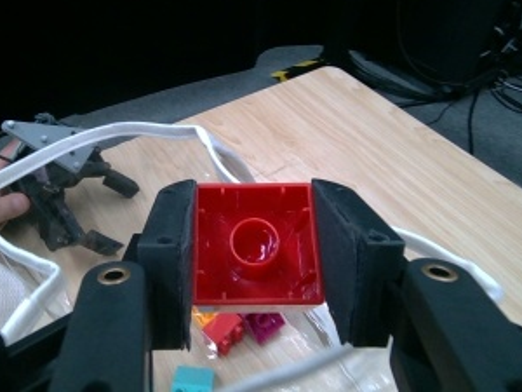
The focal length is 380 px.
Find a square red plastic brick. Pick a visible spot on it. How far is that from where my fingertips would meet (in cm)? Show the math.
Where the fingertips would meet: at (250, 205), depth: about 11.2 cm
Square red plastic brick: at (254, 239), depth: about 10.6 cm
Forward = object depth - fingertip depth = 10.6 - 11.2 = -0.6 cm
Right of the fingertips: about 0.1 cm
Down from the fingertips: about 0.9 cm
Total distance = sqrt(forward^2 + right^2 + down^2) = sqrt((-0.6)^2 + 0.1^2 + 0.9^2) = 1.1 cm
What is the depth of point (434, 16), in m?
1.465
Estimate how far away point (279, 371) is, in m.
0.136
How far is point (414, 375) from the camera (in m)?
0.064
